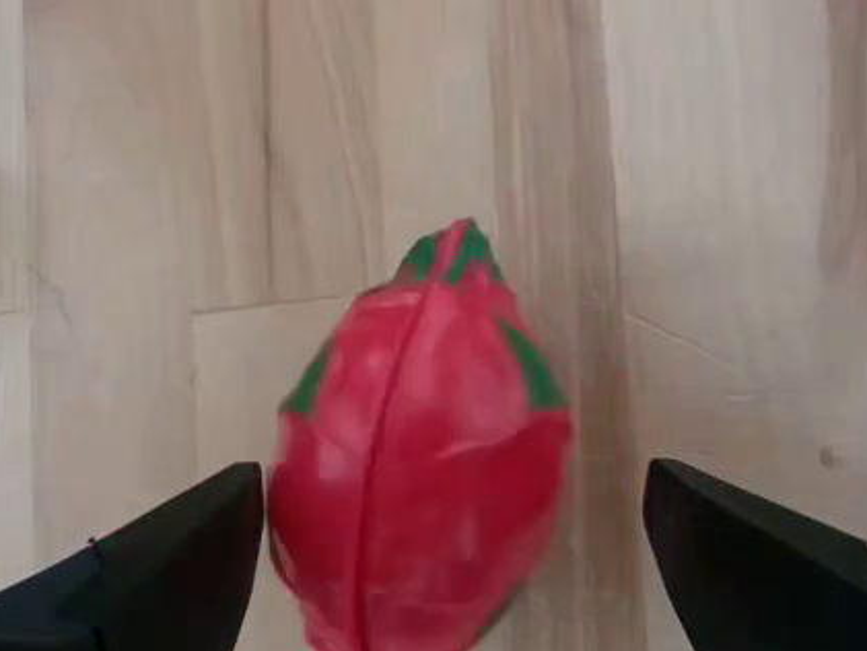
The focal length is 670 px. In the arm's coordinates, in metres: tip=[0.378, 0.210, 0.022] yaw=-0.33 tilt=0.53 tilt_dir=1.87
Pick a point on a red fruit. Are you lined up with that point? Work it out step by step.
Red fruit: pixel (417, 485)
Where the gripper would land: (452, 486)
Offset right in the image ≈ 0.001 m
Offset up in the image ≈ 0.003 m
Image right, in the arm's axes = (cos(yaw), sin(yaw)) = (cos(-0.33), sin(-0.33)) = (0.946, -0.324)
Image up, in the arm's axes = (-sin(yaw), cos(yaw)) = (0.324, 0.946)
Move = offset right × image right + offset up × image up = 0.001 × (0.946, -0.324) + 0.003 × (0.324, 0.946) = (0.002, 0.003) m
Target = tip + move = (0.378, 0.210) + (0.002, 0.003) = (0.380, 0.213) m
Length of the move = √(0.002² + 0.003²) = 0.004 m
Lined up (within 0.02 m)? 0.004 < 0.02, so yes
